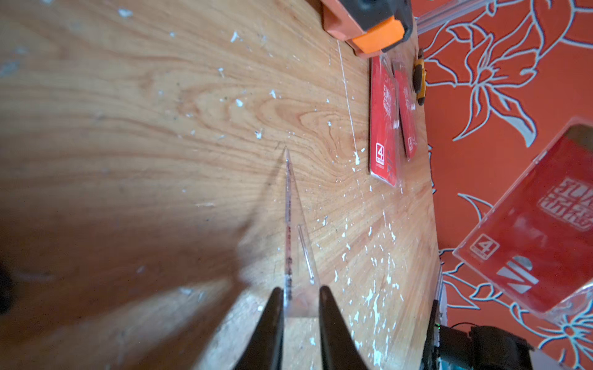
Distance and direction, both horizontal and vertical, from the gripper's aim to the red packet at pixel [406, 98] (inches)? 8 in right; 2 in up.
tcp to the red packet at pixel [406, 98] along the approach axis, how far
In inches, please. 14 in.
